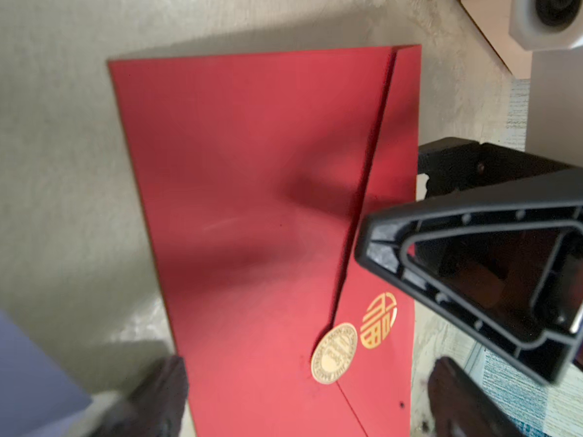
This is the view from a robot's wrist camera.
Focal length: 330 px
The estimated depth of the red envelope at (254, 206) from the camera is eleven centimetres.
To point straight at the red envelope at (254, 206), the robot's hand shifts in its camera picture up.
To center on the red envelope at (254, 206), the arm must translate left.
